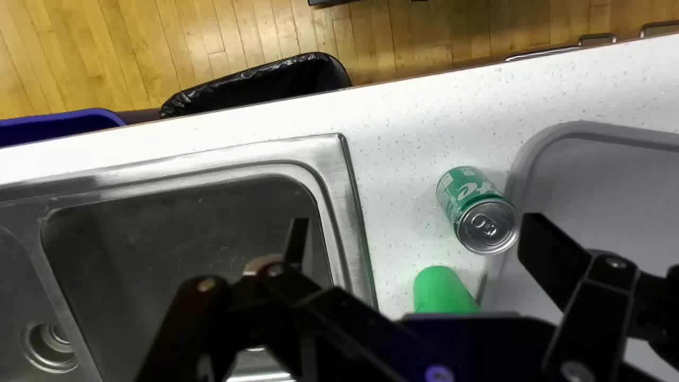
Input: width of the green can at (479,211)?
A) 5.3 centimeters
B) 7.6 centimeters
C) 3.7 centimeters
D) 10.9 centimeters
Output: A) 5.3 centimeters
